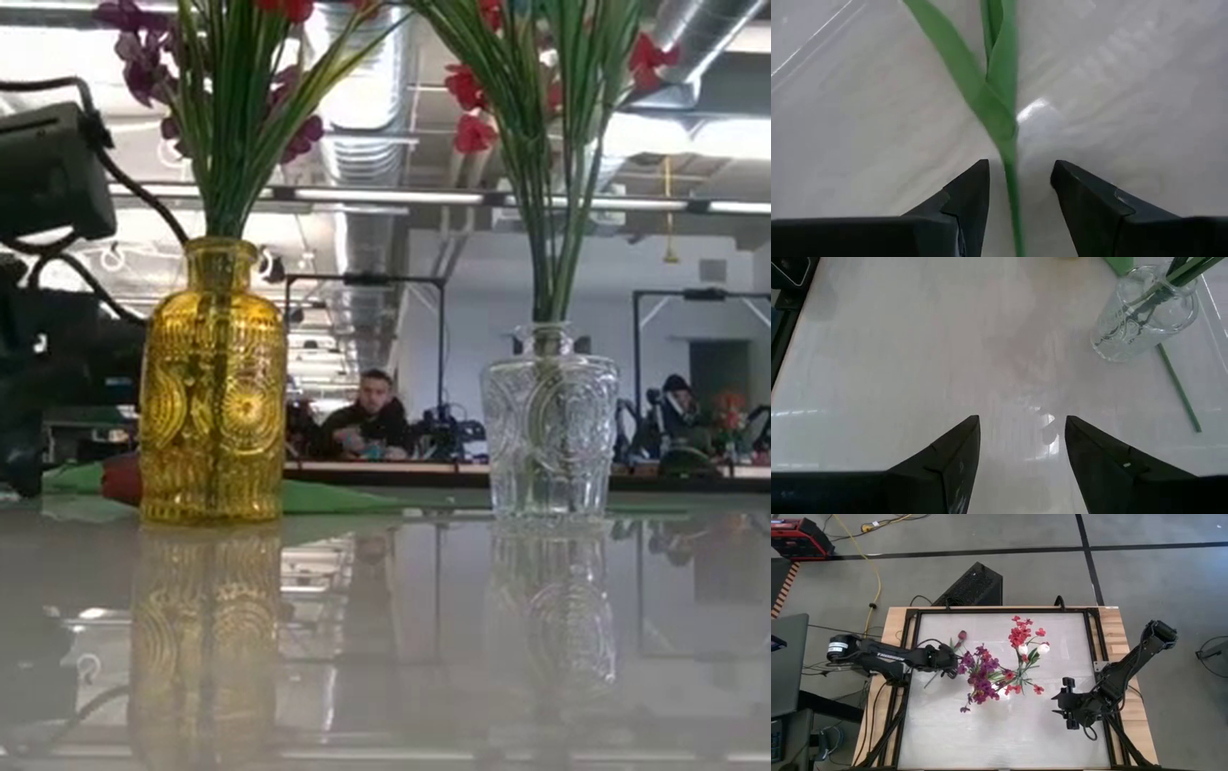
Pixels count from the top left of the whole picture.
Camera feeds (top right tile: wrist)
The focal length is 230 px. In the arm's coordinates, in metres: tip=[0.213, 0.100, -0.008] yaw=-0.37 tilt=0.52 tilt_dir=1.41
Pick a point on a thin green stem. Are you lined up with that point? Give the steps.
Thin green stem: pixel (1012, 203)
Spot straight below the gripper: (1023, 170)
Offset right in the image ≈ -0.006 m
Offset up in the image ≈ -0.016 m
Image right, in the arm's axes = (cos(yaw), sin(yaw)) = (cos(-0.37), sin(-0.37)) = (0.932, -0.362)
Image up, in the arm's axes = (-sin(yaw), cos(yaw)) = (0.362, 0.932)
Move = offset right * image right + offset up * image up = -0.006 * (0.932, -0.362) + (-0.016) * (0.362, 0.932) = (-0.011, -0.013) m
Target = tip + move = (0.213, 0.100) + (-0.011, -0.013) = (0.202, 0.087) m
Distance to move = sqrt((-0.011)^2 + (-0.013)^2) = 0.017 m
Lined up (within 0.02 m)? 0.017 < 0.02, so yes
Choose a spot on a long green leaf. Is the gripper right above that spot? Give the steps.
Long green leaf: pixel (964, 64)
Spot straight below the gripper: (1023, 170)
Offset right in the image ≈ -0.031 m
Offset up in the image ≈ 0.057 m
Image right, in the arm's axes = (cos(yaw), sin(yaw)) = (cos(-0.37), sin(-0.37)) = (0.932, -0.362)
Image up, in the arm's axes = (-sin(yaw), cos(yaw)) = (0.362, 0.932)
Move = offset right * image right + offset up * image up = -0.031 * (0.932, -0.362) + 0.057 * (0.362, 0.932) = (-0.008, 0.064) m
Target = tip + move = (0.213, 0.100) + (-0.008, 0.064) = (0.205, 0.164) m
Distance to move = sqrt((-0.008)^2 + 0.064^2) = 0.064 m
Lined up (within 0.02 m)? 0.064 >= 0.02, so no
